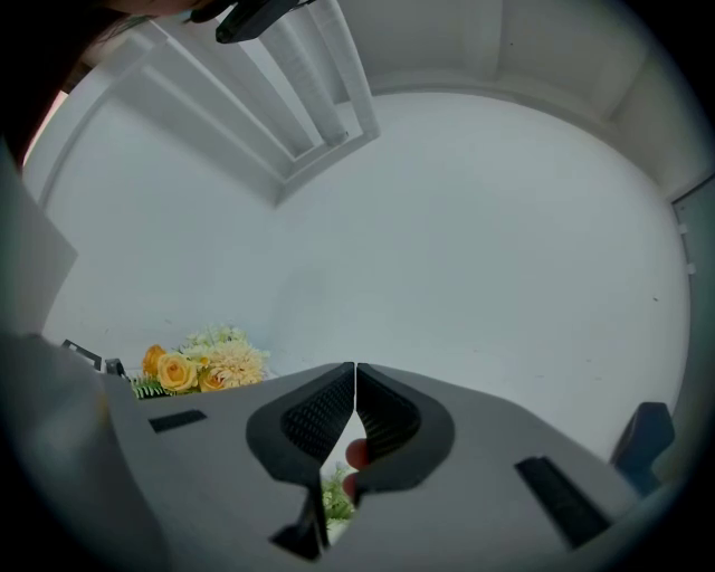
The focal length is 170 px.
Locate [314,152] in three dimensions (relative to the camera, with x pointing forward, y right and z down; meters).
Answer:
(0.837, -0.265, -0.771)

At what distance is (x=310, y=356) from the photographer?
63.9 cm

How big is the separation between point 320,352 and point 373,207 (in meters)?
0.623

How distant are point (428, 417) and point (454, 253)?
594mm

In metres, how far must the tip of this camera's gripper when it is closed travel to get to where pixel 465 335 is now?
0.532

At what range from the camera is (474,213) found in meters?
0.531

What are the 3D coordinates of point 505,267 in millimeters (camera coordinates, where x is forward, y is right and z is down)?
(474, 502, -53)

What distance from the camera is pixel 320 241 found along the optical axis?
708mm

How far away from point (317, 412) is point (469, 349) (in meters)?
0.580

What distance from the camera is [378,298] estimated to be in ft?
1.949

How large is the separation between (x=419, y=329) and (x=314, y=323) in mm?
399

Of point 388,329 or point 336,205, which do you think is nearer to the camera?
point 388,329

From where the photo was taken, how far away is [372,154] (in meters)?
0.707

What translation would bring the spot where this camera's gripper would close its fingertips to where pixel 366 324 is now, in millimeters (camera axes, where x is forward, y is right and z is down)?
(485, 34, 96)

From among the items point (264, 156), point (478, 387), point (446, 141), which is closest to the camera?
point (478, 387)

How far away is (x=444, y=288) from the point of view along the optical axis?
1.742 feet

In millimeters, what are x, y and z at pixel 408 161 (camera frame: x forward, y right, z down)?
(644, 218, -542)

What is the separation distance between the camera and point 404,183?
2.074ft

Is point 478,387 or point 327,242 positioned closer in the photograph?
point 478,387

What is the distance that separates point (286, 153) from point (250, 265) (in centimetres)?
70.3

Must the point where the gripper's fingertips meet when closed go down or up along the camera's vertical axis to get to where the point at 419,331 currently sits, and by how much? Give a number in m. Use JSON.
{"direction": "down", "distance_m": 0.109}

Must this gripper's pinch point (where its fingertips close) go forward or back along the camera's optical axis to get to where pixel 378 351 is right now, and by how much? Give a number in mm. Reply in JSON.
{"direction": "forward", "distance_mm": 458}

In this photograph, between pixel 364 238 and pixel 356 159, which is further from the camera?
pixel 356 159

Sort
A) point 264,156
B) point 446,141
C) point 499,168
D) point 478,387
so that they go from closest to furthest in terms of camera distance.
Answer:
point 478,387, point 499,168, point 446,141, point 264,156

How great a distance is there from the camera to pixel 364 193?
681 millimetres

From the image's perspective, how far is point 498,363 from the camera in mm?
435

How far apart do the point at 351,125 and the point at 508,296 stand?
46.28 inches
